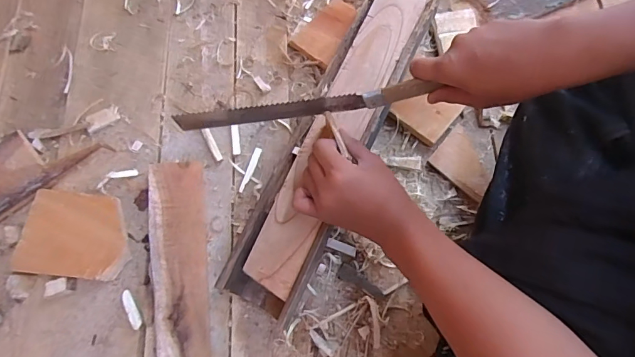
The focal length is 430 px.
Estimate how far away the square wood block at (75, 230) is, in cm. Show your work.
Endpoints: (13, 251), (127, 251)
True size ≈ 13.1 cm
Apparent size = 127 − 13 = 114 px
Depth = focal length × true size / apparent size = 430 × 13.1 / 114 = 49.4 cm
